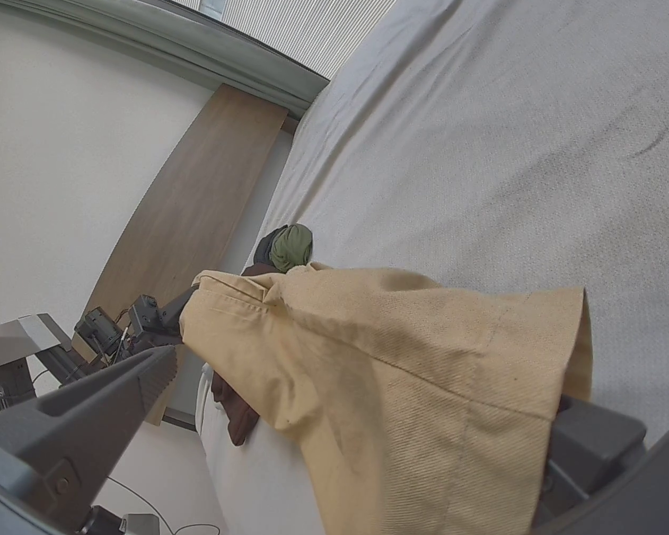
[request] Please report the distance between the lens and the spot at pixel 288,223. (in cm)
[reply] approximately 68.1 cm
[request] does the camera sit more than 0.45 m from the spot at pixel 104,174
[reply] yes
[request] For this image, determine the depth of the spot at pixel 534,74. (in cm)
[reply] approximately 17.6 cm
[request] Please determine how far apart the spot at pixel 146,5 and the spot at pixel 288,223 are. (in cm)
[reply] approximately 128.9 cm
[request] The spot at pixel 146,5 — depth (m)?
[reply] approximately 0.698 m
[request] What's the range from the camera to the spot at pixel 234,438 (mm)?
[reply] approximately 413 mm
